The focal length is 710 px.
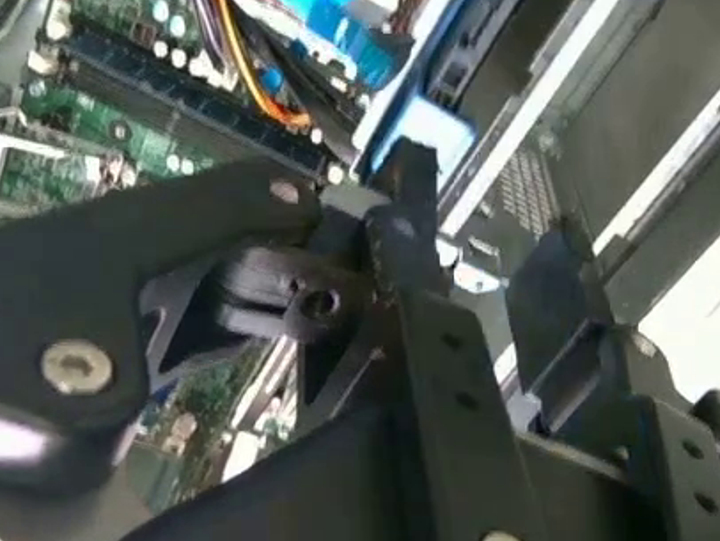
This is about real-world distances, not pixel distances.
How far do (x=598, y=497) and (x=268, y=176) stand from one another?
66mm

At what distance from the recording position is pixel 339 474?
7.2 cm

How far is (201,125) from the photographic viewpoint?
0.352 metres

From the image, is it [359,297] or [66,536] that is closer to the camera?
[66,536]

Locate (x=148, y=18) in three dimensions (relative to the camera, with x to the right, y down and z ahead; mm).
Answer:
(-99, -119, 341)

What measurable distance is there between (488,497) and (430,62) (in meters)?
0.164

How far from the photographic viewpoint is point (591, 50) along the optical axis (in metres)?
0.337

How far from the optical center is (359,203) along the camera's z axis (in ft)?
0.392

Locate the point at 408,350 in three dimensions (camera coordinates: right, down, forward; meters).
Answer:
(0.006, 0.009, 0.083)

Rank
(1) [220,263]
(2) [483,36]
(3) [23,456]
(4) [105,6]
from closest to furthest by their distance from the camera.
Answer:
(3) [23,456] → (1) [220,263] → (2) [483,36] → (4) [105,6]

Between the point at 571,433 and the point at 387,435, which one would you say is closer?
the point at 387,435

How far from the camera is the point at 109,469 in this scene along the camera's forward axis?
6.9 cm

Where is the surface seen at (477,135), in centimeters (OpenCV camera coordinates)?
(3.6, -4.1, 21.1)

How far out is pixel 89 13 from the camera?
346 millimetres

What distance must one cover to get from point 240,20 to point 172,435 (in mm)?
272

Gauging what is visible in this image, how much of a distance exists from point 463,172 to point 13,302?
0.165 metres

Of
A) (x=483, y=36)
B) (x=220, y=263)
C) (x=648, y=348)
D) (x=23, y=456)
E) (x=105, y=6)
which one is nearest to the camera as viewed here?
(x=23, y=456)

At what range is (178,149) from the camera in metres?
0.378

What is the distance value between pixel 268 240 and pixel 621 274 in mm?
142

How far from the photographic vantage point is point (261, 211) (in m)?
0.101

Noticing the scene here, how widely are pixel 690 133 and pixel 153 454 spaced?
37.4cm

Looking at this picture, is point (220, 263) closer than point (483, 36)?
Yes

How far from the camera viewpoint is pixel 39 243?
7.9cm
